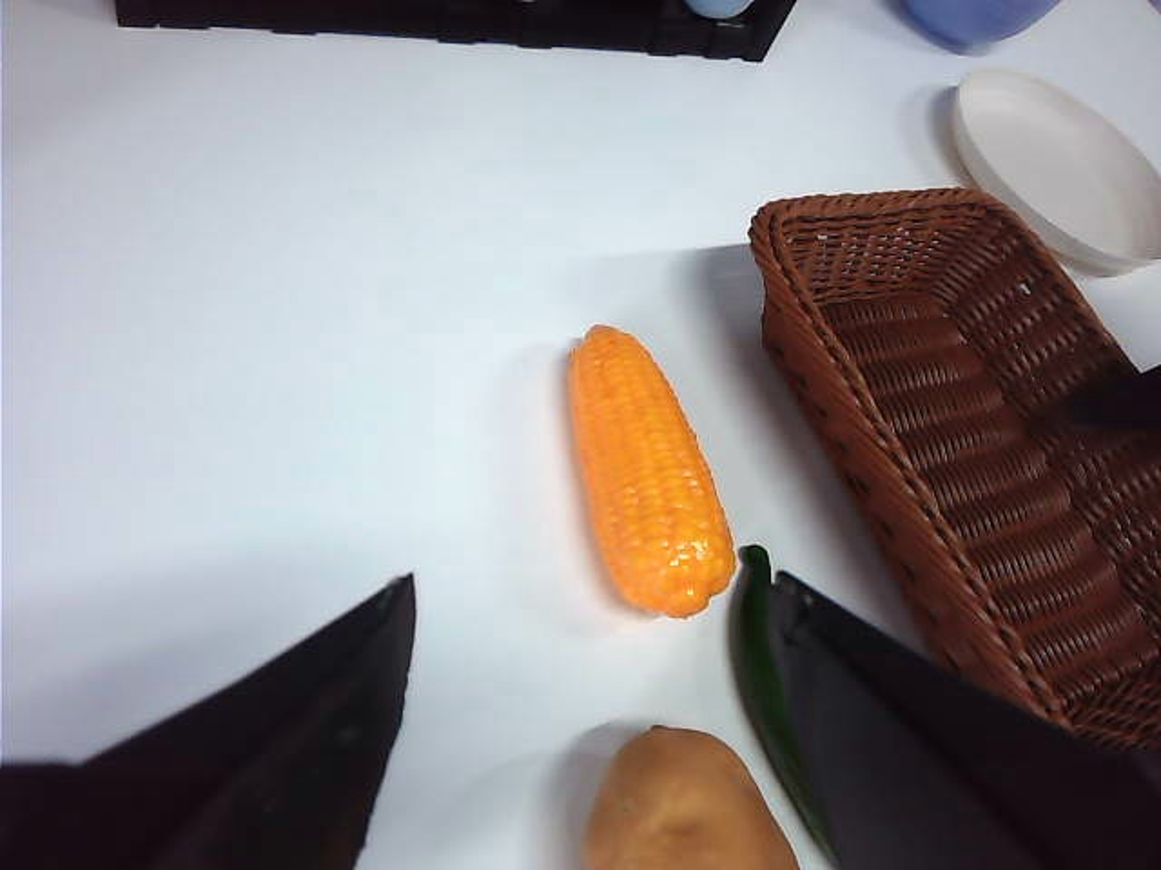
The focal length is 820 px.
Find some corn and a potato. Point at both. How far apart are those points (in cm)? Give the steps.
Corn: at (644, 473), depth ≈ 31.8 cm
Potato: at (692, 807), depth ≈ 24.0 cm
Difference in the image plane ≈ 9.4 cm
Depth difference = 31.8 - 24.0 = 7.8 cm
Distance = √(difference in the image plane² + depth difference²) = √(9.4² + 7.8²) = 12.2 cm
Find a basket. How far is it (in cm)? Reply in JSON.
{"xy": [964, 473], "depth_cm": 41.4}
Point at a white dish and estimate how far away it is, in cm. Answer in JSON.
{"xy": [1063, 162], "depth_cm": 65.6}
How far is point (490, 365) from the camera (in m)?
0.377
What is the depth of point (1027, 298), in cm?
44.1
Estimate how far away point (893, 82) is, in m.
0.645
